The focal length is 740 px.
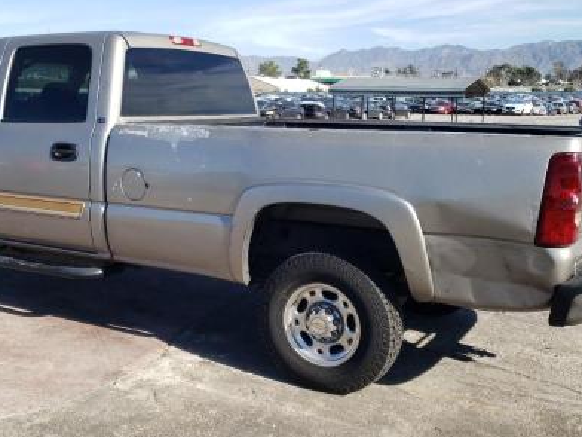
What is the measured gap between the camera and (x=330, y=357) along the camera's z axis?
13.6 feet

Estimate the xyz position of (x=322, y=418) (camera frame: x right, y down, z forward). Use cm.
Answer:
(16, 103, 384)

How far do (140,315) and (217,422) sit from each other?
74.8 inches

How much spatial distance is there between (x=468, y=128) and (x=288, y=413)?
1.82 m

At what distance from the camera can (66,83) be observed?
4924 mm

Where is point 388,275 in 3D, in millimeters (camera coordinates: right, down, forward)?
(537, 317, 4144)

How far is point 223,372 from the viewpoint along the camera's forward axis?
443 cm

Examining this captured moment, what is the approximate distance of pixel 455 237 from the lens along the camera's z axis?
369 centimetres

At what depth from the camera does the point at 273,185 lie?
4.03m

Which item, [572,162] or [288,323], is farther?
[288,323]

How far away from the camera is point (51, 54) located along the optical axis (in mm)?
5043

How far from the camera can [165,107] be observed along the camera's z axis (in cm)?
510

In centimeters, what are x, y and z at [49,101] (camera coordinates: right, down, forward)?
(-165, -80, 497)

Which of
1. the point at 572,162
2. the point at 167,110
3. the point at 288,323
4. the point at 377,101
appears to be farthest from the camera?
the point at 377,101

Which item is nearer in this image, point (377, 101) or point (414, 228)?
point (414, 228)

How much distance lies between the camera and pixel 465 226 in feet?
11.9

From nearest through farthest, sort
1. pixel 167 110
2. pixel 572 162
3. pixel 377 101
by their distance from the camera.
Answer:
pixel 572 162
pixel 167 110
pixel 377 101

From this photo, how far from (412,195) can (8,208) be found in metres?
2.93

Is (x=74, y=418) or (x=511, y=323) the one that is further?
(x=511, y=323)

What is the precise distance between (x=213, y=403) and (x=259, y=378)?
1.44 feet

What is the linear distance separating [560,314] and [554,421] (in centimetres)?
72

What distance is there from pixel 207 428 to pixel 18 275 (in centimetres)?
353

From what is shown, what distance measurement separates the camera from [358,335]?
13.2 feet
